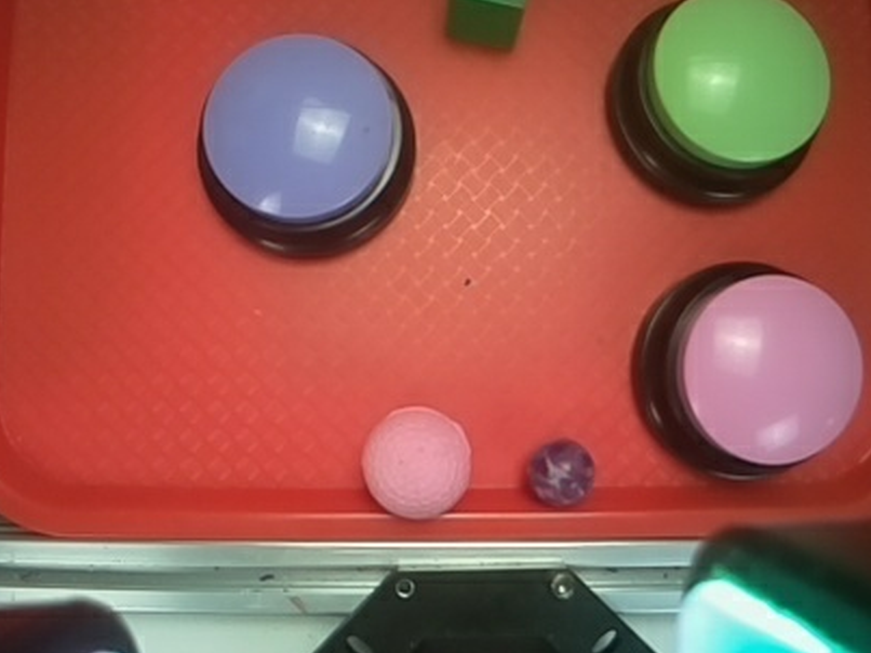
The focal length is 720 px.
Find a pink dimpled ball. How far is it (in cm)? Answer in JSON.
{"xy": [416, 461], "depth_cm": 26.4}
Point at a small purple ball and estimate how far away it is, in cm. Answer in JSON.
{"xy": [563, 474], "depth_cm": 27.4}
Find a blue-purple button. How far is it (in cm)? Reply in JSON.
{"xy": [301, 130], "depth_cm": 25.6}
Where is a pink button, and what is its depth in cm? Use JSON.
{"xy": [770, 370], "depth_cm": 25.5}
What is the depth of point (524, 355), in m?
0.290
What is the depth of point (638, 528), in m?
0.275
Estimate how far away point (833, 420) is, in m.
0.255
